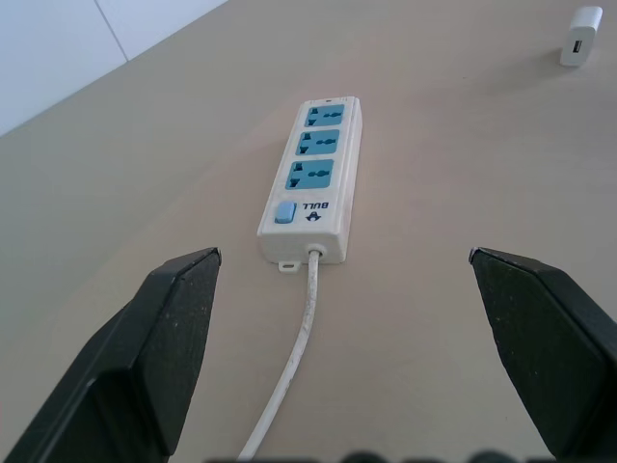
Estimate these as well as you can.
I'm wondering how far the spot at <407, 244> is from the spot at <239, 180>. (in mm) A rough figure will do.
164 millimeters
Camera-wise, the spot at <407, 244> or the spot at <186, 175>, which is closer?
The spot at <407, 244>
What's the depth to the spot at <281, 424>, in mm? A rough figure will do.
196 millimeters
The spot at <239, 180> — depth, in mm? A rough figure will do.
343 millimeters
Please give distance of the spot at <405, 181> from the spot at <318, 127>. (in mm) A rough figure will do.
83 millimeters
I want the one farther from the camera, the spot at <534, 410> or the spot at <318, 127>.
The spot at <318, 127>
Find the depth of the spot at <405, 181>. (in mm) A rough figure will do.
300 millimeters
